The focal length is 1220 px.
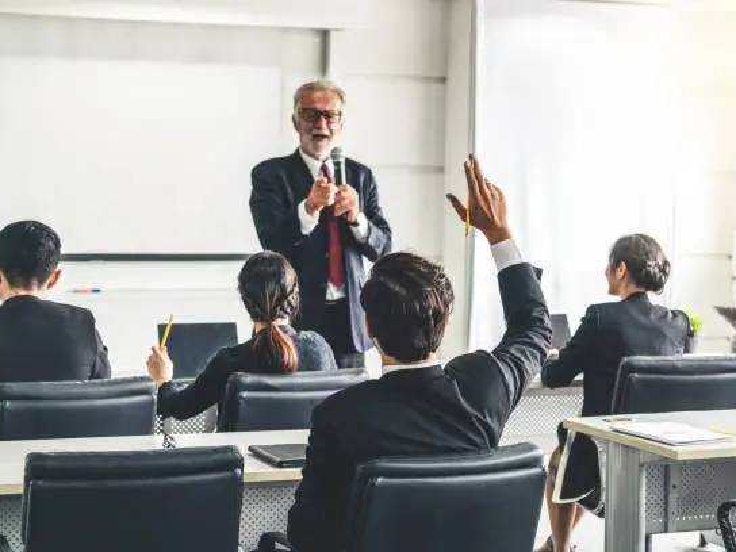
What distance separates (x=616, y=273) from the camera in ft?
14.1

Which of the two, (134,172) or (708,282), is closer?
(134,172)

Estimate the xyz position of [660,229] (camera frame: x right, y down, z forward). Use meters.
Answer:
(1.73, -0.28, 7.22)

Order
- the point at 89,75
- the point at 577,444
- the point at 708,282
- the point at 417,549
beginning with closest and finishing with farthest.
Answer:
1. the point at 417,549
2. the point at 577,444
3. the point at 89,75
4. the point at 708,282

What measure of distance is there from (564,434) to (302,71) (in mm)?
3372

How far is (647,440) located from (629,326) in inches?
42.7

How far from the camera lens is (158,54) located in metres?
6.37

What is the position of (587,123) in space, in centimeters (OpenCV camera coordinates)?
(126, -87, 701)

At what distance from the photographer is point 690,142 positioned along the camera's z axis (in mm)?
7607

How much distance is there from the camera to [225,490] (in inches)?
88.4

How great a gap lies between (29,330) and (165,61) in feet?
10.9

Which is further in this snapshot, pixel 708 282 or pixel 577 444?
pixel 708 282

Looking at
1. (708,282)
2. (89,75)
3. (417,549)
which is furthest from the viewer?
(708,282)

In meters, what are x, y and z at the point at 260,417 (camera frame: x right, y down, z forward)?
(-0.28, 0.37, 3.22)

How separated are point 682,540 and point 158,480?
129 inches

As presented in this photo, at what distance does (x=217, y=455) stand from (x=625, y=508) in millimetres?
1520

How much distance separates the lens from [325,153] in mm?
4444

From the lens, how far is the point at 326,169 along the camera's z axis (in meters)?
4.42

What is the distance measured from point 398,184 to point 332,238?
267cm

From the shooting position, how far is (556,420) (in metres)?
4.86

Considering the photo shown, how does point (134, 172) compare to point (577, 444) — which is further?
point (134, 172)

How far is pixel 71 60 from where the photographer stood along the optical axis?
6.21m

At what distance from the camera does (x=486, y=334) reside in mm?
6876
